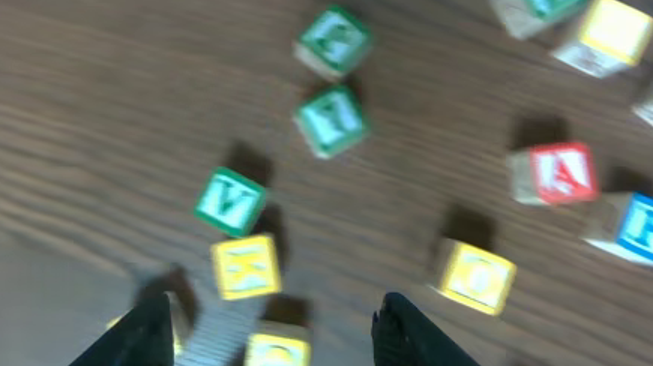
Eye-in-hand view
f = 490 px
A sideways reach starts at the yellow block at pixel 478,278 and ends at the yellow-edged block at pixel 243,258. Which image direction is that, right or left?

left

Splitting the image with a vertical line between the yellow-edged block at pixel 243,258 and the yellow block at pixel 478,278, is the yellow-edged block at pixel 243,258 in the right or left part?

left

